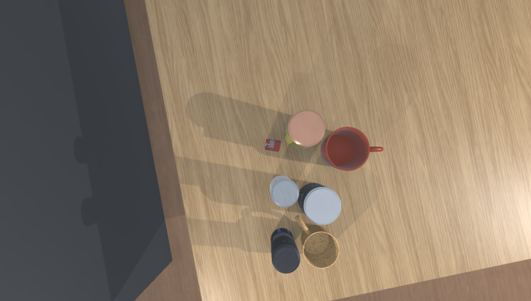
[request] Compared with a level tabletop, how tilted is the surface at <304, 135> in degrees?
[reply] 0
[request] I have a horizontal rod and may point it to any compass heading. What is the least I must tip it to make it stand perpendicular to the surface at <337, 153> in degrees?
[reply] 90
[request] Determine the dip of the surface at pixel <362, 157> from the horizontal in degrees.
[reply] 87
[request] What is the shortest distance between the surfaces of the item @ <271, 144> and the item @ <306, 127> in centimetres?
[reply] 1.7
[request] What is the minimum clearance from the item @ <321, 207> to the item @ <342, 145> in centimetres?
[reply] 4.4
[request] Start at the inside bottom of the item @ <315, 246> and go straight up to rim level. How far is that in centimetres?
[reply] 7.3
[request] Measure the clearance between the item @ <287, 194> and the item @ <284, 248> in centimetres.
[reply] 6.8
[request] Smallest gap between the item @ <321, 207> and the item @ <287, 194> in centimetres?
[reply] 1.6
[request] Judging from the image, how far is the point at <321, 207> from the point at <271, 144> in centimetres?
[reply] 16.3
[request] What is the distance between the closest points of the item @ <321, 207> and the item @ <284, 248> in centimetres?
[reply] 5.5
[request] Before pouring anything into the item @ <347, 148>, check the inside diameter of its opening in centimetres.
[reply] 8.5
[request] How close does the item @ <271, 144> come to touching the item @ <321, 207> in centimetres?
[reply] 10.0
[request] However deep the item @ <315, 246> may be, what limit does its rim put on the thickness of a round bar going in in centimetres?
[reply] 7.1
